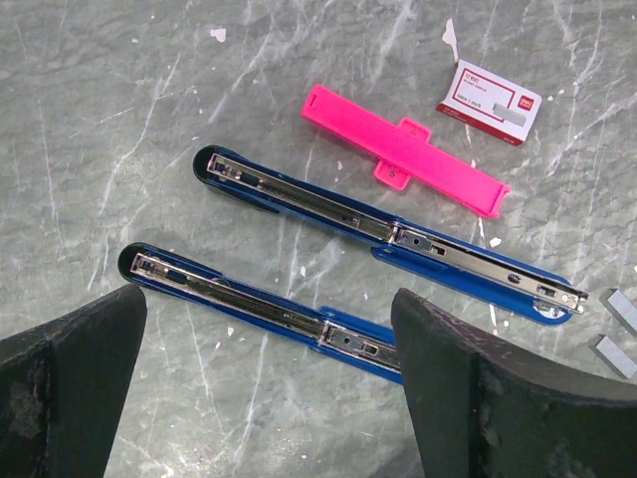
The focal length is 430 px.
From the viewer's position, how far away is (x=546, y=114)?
1.126 feet

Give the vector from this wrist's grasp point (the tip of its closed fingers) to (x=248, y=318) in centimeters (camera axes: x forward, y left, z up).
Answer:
(13.2, 2.8, -3.4)

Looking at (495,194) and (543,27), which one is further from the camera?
(543,27)

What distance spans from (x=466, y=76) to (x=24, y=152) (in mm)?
330

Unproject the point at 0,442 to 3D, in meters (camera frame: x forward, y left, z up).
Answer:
(0.069, 0.055, -0.035)

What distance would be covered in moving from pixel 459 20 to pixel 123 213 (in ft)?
0.969

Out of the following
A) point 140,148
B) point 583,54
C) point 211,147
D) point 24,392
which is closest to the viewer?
point 24,392

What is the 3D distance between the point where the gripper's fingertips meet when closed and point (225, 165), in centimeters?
15.8

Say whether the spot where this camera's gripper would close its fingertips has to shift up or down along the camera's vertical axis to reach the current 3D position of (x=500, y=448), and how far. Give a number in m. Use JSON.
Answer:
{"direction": "down", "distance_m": 0.018}

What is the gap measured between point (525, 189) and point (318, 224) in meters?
0.162

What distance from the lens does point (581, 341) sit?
0.330 metres

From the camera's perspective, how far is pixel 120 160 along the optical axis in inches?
11.96

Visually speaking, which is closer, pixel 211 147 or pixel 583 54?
pixel 211 147

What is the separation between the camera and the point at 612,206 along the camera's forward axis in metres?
0.342

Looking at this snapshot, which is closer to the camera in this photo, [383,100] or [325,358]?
[325,358]

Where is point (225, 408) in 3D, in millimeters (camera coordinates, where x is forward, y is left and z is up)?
(297, 66, -120)

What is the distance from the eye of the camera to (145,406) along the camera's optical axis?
0.291 metres

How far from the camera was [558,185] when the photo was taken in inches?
13.34

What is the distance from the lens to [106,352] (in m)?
0.112

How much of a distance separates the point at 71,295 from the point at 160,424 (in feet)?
0.366

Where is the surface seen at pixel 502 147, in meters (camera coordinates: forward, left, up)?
(0.337, -0.138, 0.069)

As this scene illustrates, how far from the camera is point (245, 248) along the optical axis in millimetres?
308

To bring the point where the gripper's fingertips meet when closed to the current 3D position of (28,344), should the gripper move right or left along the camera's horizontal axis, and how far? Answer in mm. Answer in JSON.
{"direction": "left", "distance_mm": 44}

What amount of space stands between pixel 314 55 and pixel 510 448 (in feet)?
1.017

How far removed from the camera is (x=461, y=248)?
0.981 feet

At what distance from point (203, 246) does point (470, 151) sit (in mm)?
211

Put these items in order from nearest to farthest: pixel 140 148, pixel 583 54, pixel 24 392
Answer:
pixel 24 392 → pixel 140 148 → pixel 583 54
